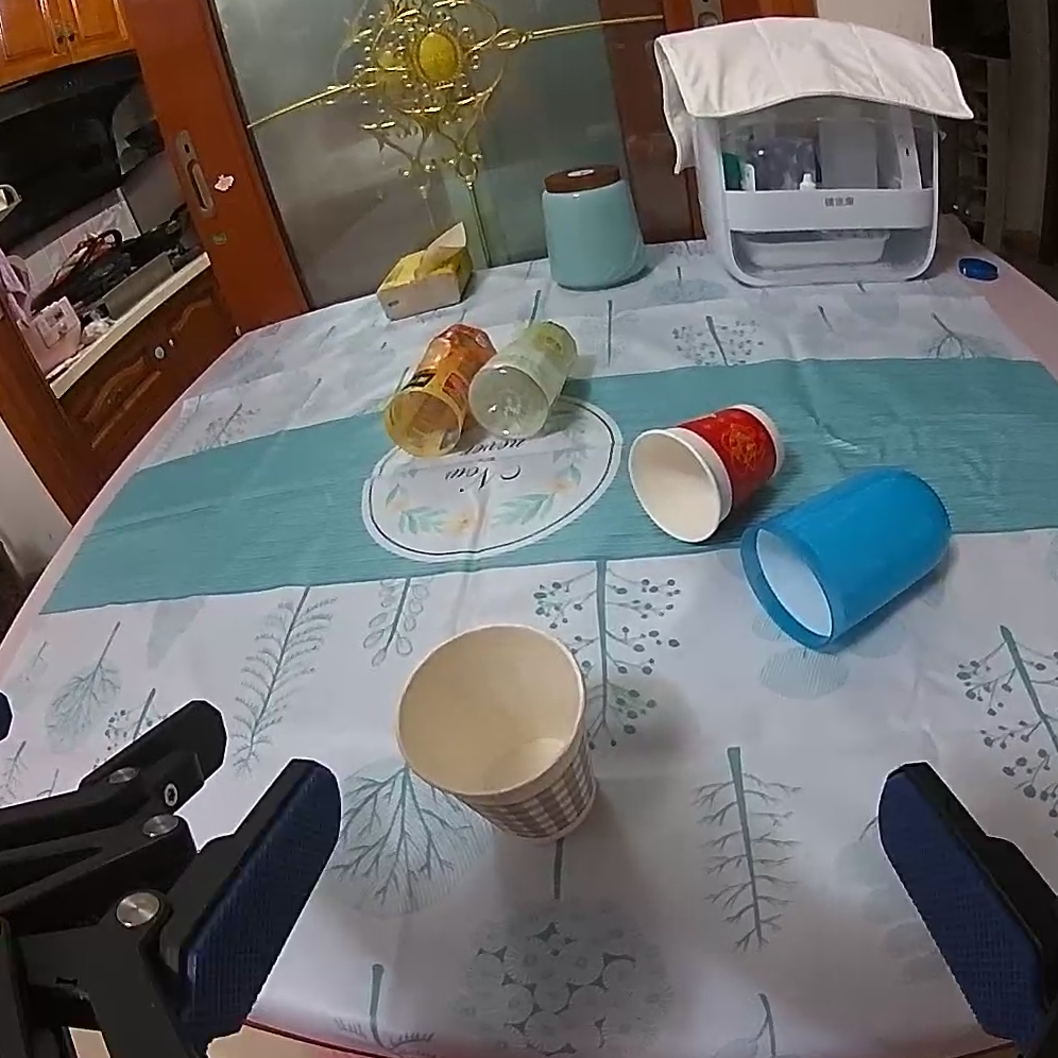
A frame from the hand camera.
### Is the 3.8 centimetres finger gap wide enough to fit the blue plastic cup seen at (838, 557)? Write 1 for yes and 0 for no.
0

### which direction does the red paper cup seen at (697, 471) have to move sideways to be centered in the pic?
Left.

